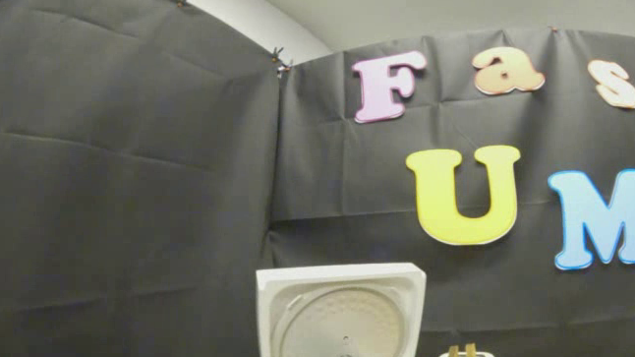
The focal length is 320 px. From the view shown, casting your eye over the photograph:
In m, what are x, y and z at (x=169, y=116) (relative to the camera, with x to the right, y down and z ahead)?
(-0.467, -0.243, 0.909)

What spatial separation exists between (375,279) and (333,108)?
96.9 cm

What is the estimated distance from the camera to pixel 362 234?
0.988 metres

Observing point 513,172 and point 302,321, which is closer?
point 302,321

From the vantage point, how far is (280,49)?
156.2cm

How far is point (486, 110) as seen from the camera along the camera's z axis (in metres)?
0.926

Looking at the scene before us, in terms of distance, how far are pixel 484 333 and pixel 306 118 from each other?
112.2 cm

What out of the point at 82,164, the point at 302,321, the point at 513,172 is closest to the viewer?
the point at 302,321

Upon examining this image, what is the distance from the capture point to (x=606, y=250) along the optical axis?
58.2cm

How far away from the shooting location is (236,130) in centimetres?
115.9

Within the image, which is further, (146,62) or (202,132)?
(202,132)

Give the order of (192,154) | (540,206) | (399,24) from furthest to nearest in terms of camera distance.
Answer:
1. (399,24)
2. (192,154)
3. (540,206)

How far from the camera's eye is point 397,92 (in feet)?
3.752

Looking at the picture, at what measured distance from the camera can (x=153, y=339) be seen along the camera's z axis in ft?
2.198

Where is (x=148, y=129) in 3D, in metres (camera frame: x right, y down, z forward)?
(-0.499, -0.190, 0.837)

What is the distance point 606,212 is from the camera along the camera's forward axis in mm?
615

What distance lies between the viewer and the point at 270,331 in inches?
14.51

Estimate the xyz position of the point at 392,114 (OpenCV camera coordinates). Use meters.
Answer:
(0.267, -0.274, 1.112)

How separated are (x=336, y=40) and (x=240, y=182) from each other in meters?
2.475

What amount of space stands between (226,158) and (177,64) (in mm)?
440

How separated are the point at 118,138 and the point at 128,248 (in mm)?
341

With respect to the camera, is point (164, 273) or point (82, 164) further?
point (164, 273)

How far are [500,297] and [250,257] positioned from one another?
847mm
